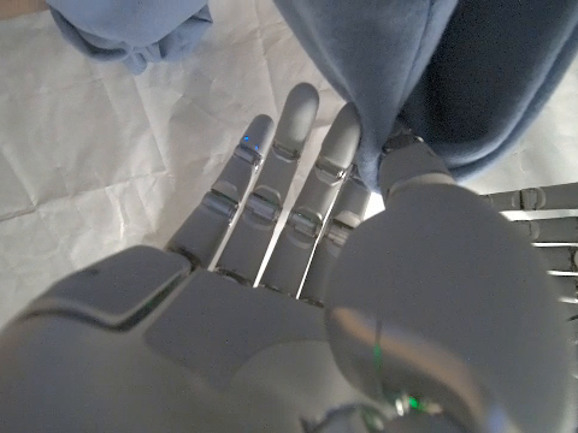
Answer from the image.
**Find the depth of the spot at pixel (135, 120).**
That's 19.7 inches.

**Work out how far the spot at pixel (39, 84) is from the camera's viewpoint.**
About 18.1 inches from the camera.

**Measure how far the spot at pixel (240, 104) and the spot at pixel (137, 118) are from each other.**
Looks like 7.5 inches.

